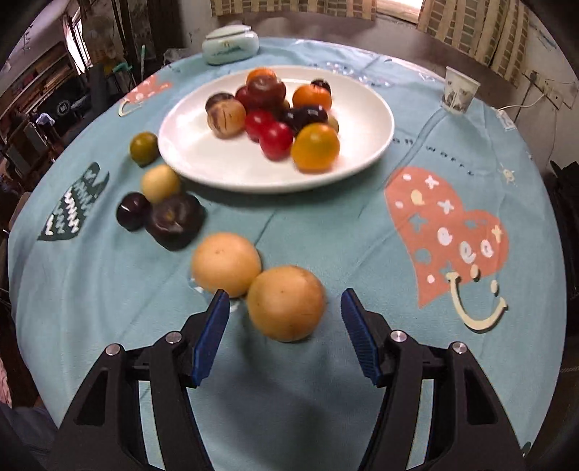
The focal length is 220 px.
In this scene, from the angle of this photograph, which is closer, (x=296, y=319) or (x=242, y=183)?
(x=296, y=319)

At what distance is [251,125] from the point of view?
0.196 m

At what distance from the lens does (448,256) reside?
0.493 ft

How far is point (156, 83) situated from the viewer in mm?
348

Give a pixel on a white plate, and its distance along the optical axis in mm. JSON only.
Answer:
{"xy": [203, 159], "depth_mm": 202}

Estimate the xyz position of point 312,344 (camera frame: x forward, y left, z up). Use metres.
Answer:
(0.128, -0.016, -0.067)

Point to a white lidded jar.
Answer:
(230, 45)

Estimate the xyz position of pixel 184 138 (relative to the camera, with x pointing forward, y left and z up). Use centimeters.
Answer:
(21.6, 11.6, 11.1)

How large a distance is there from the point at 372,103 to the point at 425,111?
0.132 metres

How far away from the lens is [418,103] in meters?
0.276

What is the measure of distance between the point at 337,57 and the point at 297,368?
56.9 cm

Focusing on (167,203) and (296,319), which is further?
(167,203)

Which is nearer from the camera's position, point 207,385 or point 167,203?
point 207,385

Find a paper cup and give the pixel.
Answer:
(460, 91)

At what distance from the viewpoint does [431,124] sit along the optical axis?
245 mm

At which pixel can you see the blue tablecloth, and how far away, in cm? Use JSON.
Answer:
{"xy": [326, 232], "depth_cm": 16.4}

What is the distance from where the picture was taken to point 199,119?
0.238m

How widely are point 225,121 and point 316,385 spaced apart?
23.5cm

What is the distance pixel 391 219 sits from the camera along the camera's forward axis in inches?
6.63

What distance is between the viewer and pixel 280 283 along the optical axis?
120 mm

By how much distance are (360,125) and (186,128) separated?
202mm
